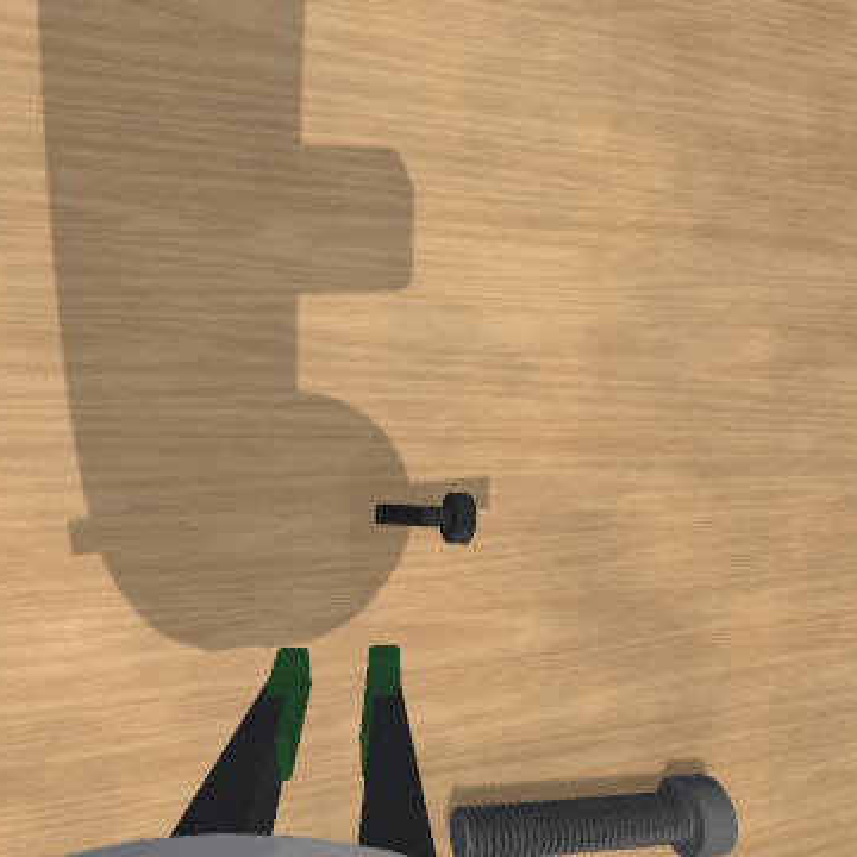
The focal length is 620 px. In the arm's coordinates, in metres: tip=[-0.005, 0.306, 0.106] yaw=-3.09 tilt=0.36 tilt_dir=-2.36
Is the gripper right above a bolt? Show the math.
Bolt: pixel (446, 517)
Where the gripper would land: (294, 520)
Error right in the image ≈ 0.053 m
Error up in the image ≈ 0.000 m
Image right, in the arm's axes = (cos(yaw), sin(yaw)) = (cos(-3.09), sin(-3.09)) = (-0.999, -0.052)
Image up, in the arm's axes = (-sin(yaw), cos(yaw)) = (0.052, -0.999)
Move = error right × image right + error up × image up = 0.053 × (-0.999, -0.052) + 0.000 × (0.052, -0.999) = (-0.053, -0.003) m
New position = tip + move = (-0.005, 0.306) + (-0.053, -0.003) = (-0.058, 0.303) m
Length of the move = √((-0.053)² + (-0.003)²) = 0.053 m
Lined up (within 0.02 m)? 0.053 ≥ 0.02, so no
